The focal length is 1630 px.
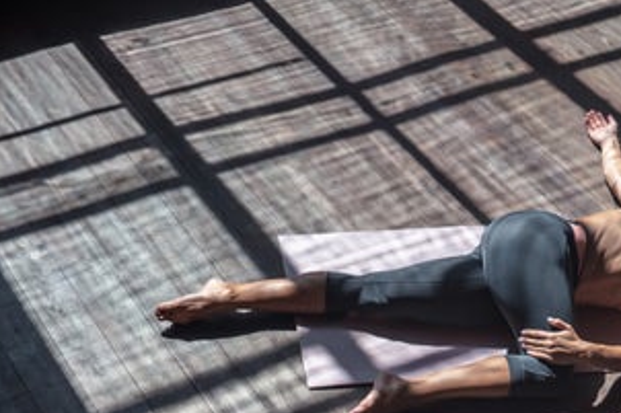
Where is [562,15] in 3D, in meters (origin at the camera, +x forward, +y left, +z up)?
(5.73, -0.87, 0.66)

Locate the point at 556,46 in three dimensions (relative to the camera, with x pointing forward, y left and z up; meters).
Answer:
(5.57, -0.83, 0.54)

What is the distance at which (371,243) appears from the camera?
4.65 meters

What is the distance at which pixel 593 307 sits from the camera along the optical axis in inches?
174

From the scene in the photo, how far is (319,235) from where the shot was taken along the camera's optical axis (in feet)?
15.3

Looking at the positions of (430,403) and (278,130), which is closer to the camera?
(430,403)

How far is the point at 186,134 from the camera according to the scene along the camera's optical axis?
16.5 feet

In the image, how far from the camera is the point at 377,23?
5628 millimetres

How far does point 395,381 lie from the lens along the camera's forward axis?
4.05m

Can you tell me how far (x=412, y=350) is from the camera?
14.1 ft

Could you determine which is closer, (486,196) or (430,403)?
(430,403)

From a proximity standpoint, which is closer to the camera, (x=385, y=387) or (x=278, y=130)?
(x=385, y=387)

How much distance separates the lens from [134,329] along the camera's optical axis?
14.1 ft

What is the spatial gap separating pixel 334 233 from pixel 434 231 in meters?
0.29

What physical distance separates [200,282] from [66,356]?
0.46 meters

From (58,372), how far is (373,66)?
176cm

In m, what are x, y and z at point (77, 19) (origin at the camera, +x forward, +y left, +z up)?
(5.57, 0.80, 0.64)

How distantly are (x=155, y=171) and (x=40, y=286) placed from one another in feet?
2.02

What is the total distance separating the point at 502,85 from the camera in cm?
537

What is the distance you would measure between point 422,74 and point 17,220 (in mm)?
1490

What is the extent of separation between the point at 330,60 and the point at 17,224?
1310 millimetres
